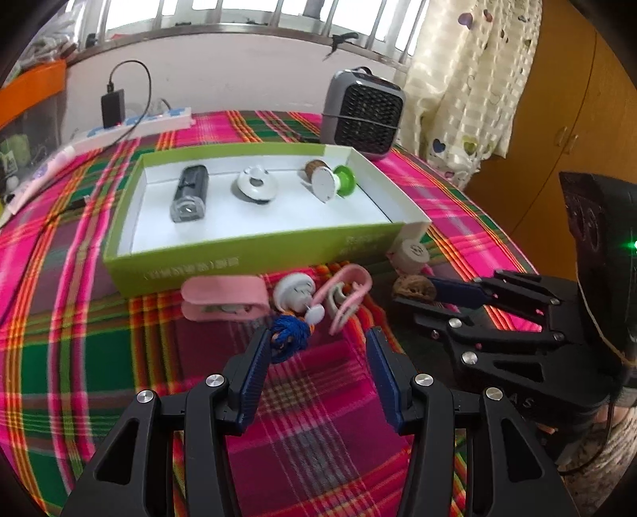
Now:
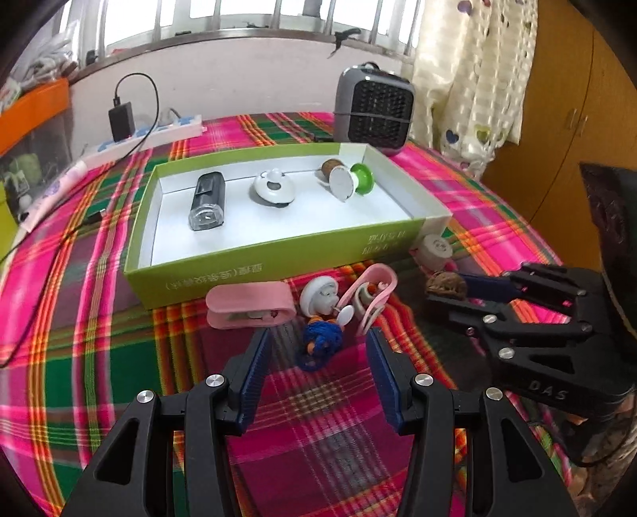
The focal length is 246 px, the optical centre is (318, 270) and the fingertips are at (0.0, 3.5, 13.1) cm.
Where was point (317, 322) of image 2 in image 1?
[284, 317]
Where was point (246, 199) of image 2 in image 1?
[228, 193]
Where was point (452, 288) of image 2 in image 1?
[418, 290]
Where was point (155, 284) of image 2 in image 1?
[133, 272]
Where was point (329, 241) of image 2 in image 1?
[307, 240]
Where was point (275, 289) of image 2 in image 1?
[250, 283]
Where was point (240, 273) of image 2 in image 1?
[217, 266]
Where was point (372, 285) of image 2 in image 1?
[347, 285]
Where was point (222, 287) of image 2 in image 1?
[198, 279]
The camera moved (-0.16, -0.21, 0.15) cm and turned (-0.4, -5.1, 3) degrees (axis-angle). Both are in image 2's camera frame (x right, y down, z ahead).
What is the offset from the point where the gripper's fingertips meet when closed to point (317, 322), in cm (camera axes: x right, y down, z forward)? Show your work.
Match in image 1: (284, 317)
Lens distortion: small
With the camera's turn undone = (284, 317) rotated by (0.4, 5.1, -3) degrees = (309, 316)
Shift in x = 309 - 317 = -8 px, too small to triangulate
Depth ~ 12.1 cm
Right of the camera = (x - centre x) * depth / focal length = (317 - 318) * 12.1 / 246 = 0.0 cm
Down from the camera = (y - centre y) * depth / focal length = (322 - 270) * 12.1 / 246 = 2.6 cm
Offset = (right, down, depth) - fingertips = (0.0, 2.6, 12.1) - (0.0, 3.5, 13.1) = (0.0, -0.9, -1.0) cm
If I closed now, would that point be between the fingertips? maybe
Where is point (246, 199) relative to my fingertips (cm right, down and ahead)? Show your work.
Match in image 1: (228, 193)
Lens distortion: small
With the camera's turn undone = (228, 193) rotated by (0.4, 5.1, -3) degrees = (248, 197)
Shift in x = 248 - 246 = 2 px, too small to triangulate
Depth ~ 21.2 cm
Right of the camera ~ -6.6 cm
Down from the camera ~ -6.6 cm
Offset = (right, down, depth) - fingertips = (-6.6, -6.6, 21.2) - (0.0, 3.5, 13.1) = (-6.6, -10.1, 8.1) cm
If I closed now, would that point be between the fingertips? no
